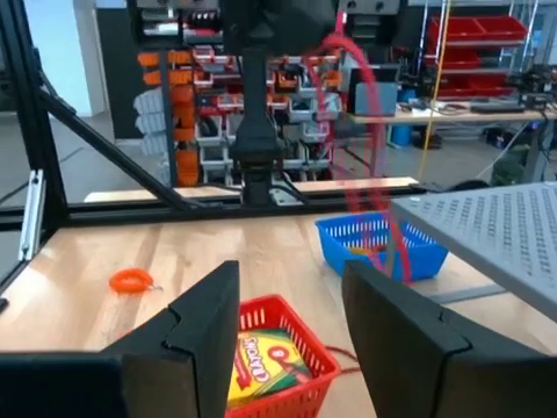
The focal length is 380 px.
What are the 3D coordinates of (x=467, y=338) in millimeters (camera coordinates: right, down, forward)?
(31, 21, 64)

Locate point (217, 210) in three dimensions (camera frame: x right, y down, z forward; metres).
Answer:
(-0.111, 0.003, 0.672)

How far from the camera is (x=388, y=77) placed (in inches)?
84.03

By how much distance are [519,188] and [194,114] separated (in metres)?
2.14

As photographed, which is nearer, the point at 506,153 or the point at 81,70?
the point at 506,153

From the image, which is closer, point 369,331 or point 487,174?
point 369,331

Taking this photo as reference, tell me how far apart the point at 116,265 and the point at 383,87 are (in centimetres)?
195.8

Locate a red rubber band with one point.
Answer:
[368, 128]

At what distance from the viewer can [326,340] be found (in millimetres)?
396

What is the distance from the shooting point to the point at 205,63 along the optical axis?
2.12 m

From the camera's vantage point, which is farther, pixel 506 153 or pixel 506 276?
pixel 506 153

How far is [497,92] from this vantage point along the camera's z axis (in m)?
3.82

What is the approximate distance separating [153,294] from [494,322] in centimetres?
39.9

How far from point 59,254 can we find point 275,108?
1.82 metres

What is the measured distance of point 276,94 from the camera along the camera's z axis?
7.284ft

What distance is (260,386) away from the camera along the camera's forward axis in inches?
11.13

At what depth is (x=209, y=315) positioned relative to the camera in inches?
2.74

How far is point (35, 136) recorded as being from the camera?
0.57 metres
